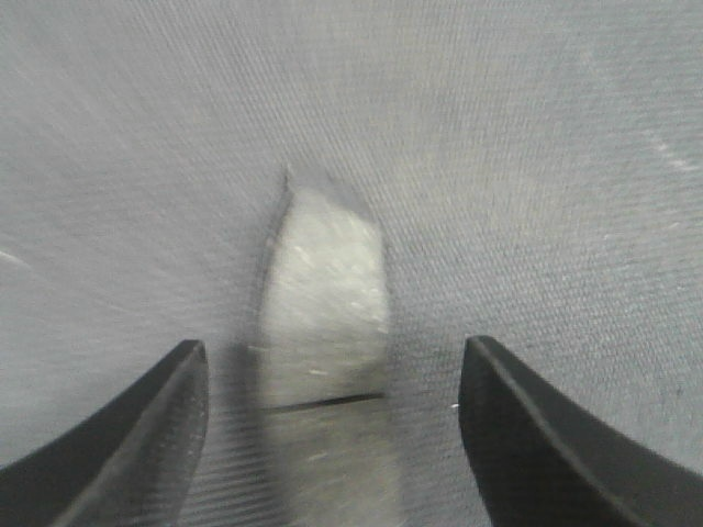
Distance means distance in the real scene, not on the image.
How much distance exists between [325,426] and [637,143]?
0.13 meters

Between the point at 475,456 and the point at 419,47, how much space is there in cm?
11.9

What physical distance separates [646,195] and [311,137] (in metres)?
0.11

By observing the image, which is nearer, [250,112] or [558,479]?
[558,479]

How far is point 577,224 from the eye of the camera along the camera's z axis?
17.5 centimetres

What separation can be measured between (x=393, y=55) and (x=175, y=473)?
0.13 meters

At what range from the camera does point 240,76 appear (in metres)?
0.16

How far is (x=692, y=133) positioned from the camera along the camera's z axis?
181mm

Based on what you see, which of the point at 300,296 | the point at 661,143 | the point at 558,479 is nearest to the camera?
the point at 558,479

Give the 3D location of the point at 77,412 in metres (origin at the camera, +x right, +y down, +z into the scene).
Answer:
(-0.072, 0.048, 0.154)

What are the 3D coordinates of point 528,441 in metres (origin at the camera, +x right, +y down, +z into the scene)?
(0.030, 0.032, 0.086)

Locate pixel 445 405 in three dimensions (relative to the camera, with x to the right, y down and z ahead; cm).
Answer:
(3.4, 5.0, 16.8)

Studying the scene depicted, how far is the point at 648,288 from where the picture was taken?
0.18 metres

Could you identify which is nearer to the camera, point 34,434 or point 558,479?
point 558,479

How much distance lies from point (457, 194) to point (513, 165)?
0.068 feet

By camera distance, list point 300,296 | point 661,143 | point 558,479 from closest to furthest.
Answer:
1. point 558,479
2. point 300,296
3. point 661,143

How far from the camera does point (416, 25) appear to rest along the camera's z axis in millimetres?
169

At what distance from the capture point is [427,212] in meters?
0.17

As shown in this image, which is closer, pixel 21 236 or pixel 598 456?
pixel 598 456

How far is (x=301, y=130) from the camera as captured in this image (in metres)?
0.16

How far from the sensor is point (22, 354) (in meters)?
0.15

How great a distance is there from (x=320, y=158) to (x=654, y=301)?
0.386ft

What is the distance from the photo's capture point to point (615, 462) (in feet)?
0.26
